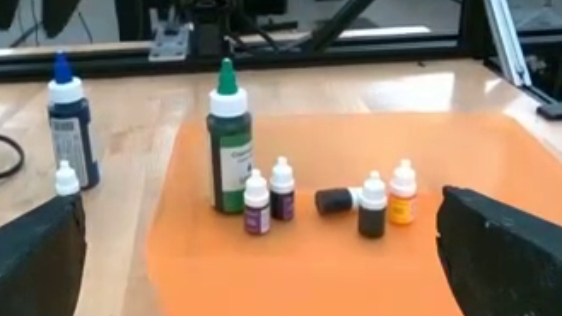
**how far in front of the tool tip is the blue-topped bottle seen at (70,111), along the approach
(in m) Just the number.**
0.326

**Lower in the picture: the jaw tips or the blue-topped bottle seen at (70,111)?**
the jaw tips

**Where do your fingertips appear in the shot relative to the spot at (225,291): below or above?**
above

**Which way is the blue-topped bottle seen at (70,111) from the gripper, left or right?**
left

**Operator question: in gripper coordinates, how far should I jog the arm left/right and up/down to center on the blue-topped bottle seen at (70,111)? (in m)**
left 0.122; down 0.102

